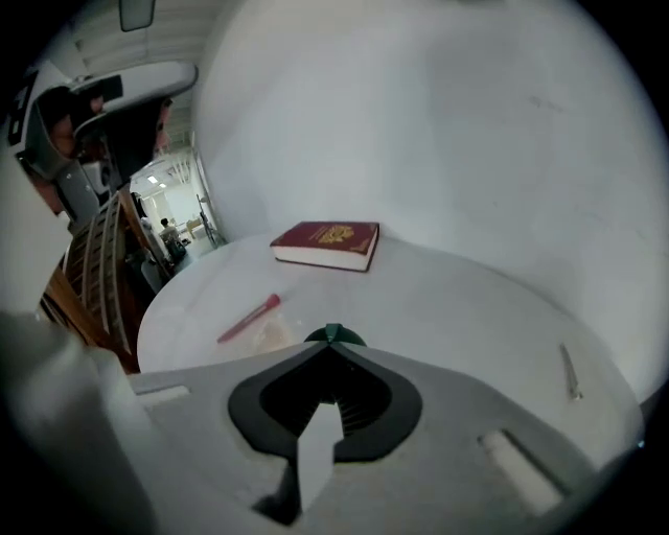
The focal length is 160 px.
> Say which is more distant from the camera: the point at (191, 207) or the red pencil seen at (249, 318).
The point at (191, 207).
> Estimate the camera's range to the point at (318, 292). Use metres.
0.262 metres.
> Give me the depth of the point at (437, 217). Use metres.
0.280 metres.
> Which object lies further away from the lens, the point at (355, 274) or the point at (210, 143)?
The point at (210, 143).
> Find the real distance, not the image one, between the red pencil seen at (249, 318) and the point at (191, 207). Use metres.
4.959 metres.
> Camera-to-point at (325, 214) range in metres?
0.506 metres.
